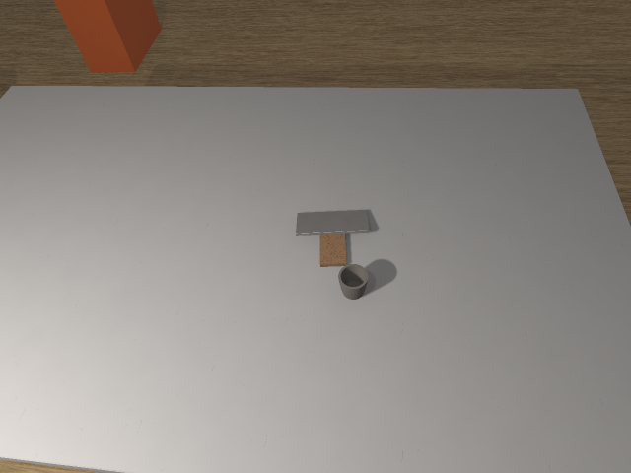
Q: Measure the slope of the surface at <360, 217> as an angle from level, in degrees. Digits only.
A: 10
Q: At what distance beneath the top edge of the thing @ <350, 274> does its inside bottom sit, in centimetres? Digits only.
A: 5
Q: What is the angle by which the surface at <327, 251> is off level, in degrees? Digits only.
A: 0
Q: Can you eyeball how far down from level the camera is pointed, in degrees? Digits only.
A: 52
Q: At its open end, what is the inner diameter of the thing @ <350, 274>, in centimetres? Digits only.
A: 5
